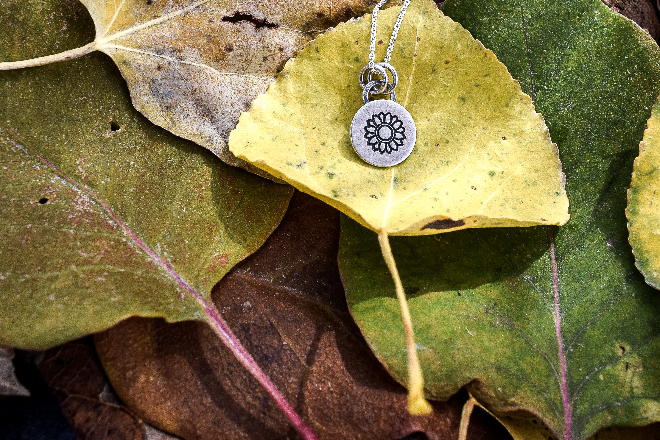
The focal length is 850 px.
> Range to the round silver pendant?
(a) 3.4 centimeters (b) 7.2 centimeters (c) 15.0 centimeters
c
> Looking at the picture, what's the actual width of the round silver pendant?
1.2 centimeters
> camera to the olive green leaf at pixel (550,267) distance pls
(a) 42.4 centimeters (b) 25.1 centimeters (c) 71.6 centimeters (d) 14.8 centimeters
d
